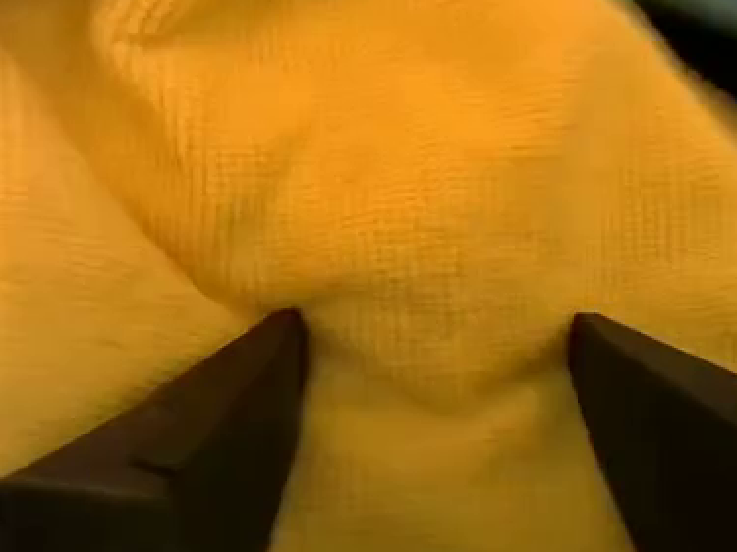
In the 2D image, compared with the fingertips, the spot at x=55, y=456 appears lower.
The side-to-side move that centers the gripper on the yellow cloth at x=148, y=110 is 1.8 in left.
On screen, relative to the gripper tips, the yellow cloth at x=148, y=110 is higher.
